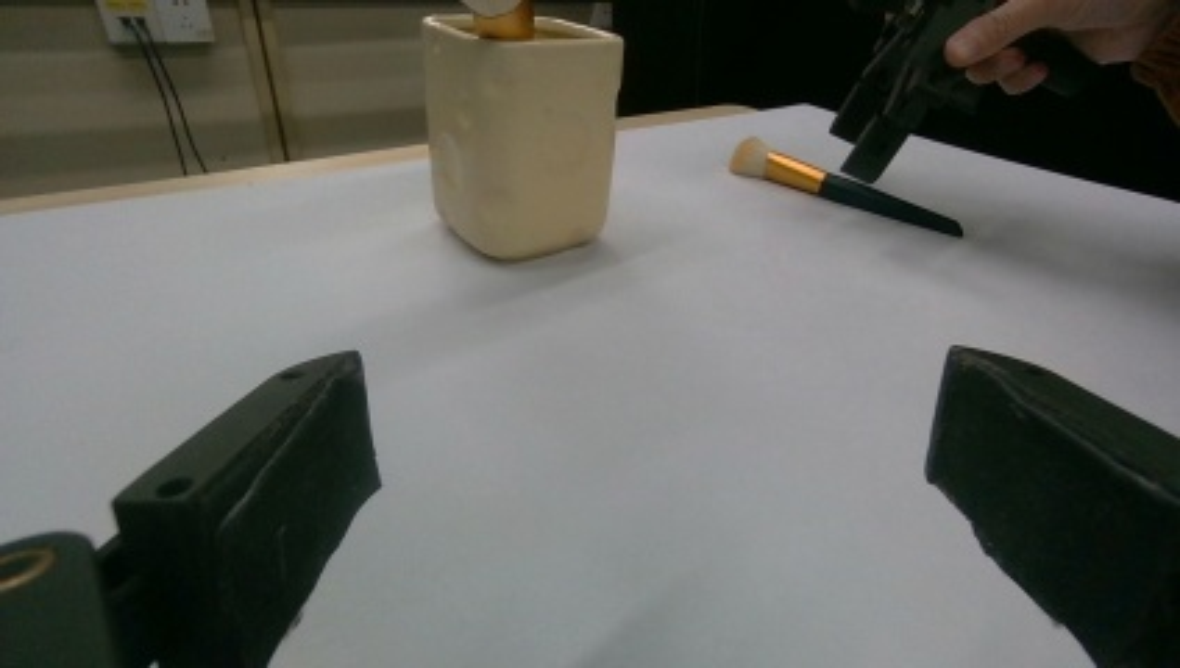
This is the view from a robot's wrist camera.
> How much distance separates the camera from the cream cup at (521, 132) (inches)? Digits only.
11.0
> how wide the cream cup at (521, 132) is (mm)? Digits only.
95
